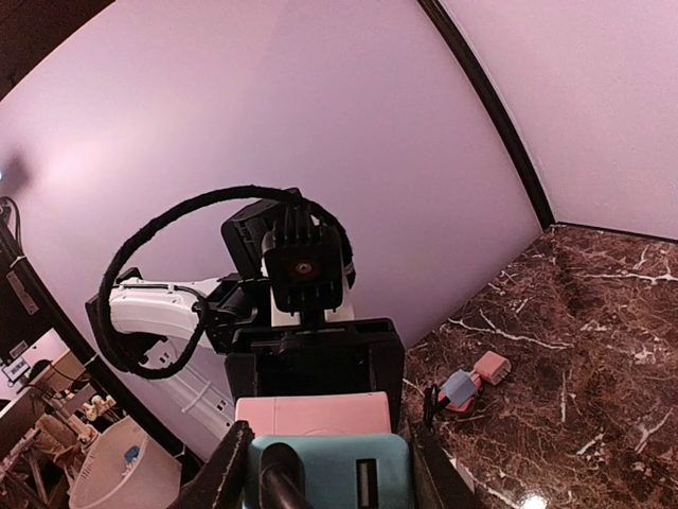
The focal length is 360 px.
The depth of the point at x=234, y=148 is 0.627 m.
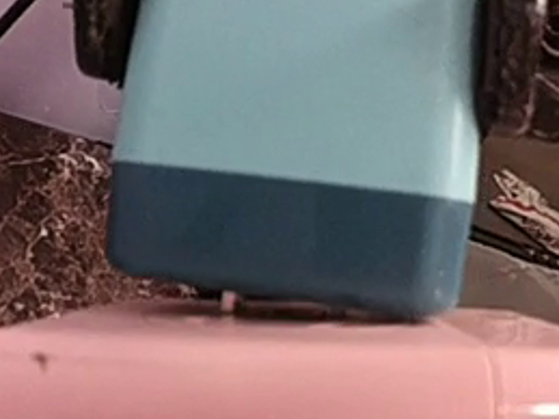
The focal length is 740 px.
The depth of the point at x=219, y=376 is 0.060 m.
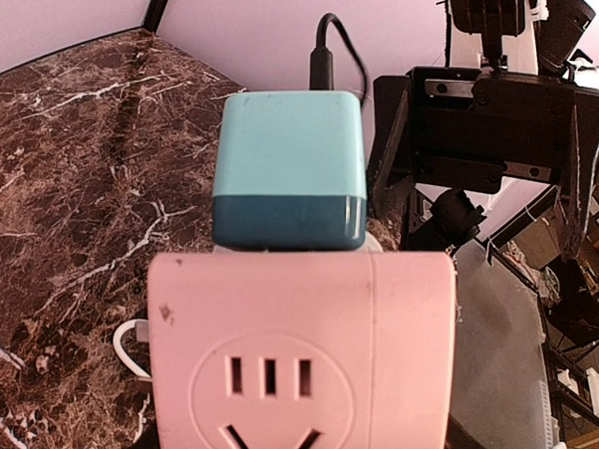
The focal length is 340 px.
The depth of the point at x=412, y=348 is 0.058 m.
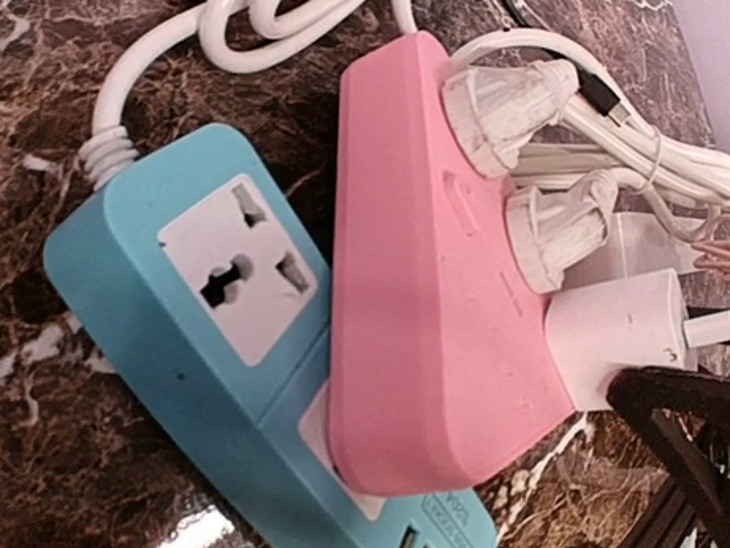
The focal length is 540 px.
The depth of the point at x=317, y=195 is 0.174 m.
